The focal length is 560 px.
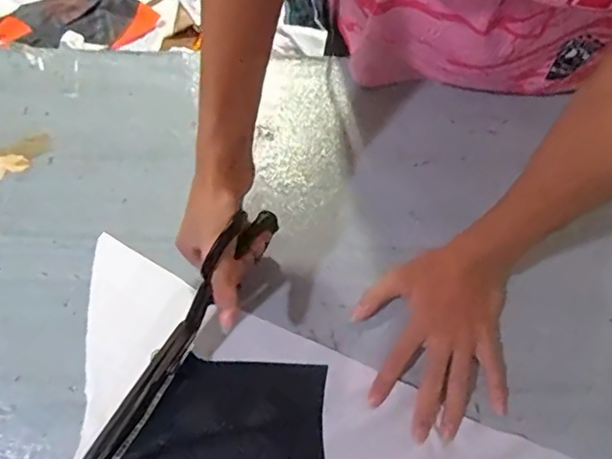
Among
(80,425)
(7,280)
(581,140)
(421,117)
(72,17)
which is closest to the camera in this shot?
(581,140)

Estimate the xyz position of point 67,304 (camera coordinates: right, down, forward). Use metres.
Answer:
(-0.221, 0.070, 0.533)

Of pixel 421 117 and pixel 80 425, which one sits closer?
pixel 80 425

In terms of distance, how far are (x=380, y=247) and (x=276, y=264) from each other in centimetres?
10.4

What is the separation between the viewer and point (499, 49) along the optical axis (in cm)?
50.1

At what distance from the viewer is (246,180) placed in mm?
456

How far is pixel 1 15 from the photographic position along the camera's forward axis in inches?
60.02

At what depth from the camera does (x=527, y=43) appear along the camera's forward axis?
0.491 meters

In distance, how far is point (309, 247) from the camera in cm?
55.5

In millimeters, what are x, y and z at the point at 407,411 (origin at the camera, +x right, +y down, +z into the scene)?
(89, 158, 485)

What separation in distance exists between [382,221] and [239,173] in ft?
0.599

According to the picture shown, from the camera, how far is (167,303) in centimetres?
53.4

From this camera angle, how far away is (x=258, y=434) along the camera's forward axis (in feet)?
1.605

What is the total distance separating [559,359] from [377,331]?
174mm

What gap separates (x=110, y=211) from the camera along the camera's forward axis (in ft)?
1.873

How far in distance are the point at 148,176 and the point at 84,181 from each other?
2.48 inches

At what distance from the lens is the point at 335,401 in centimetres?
49.4

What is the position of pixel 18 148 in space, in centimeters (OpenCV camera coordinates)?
(-29.7, -8.4, 59.6)

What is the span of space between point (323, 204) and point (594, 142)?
28.1cm

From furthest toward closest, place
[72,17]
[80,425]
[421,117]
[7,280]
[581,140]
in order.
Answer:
1. [72,17]
2. [421,117]
3. [7,280]
4. [80,425]
5. [581,140]

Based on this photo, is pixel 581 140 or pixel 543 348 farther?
pixel 543 348

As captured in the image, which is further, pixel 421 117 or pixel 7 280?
pixel 421 117

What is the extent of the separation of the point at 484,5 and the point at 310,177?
0.756 feet
